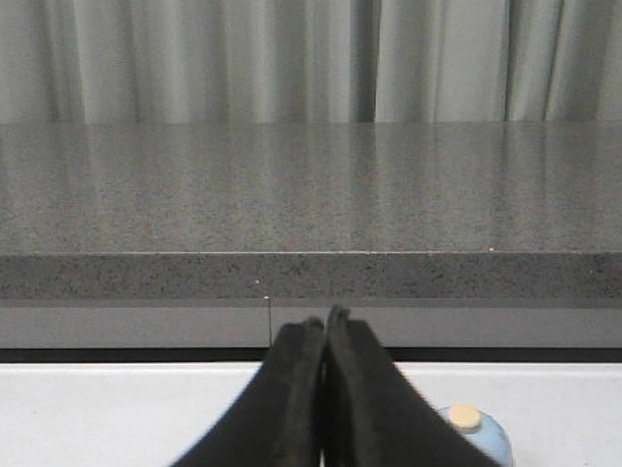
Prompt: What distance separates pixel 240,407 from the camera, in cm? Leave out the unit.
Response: 9.0

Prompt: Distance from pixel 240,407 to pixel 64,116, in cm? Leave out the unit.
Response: 117.6

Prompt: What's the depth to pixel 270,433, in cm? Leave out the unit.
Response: 8.2

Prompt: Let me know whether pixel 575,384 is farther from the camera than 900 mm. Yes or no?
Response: no

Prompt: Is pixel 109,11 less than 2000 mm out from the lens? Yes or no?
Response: yes

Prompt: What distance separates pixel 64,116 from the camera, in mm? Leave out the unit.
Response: 1165

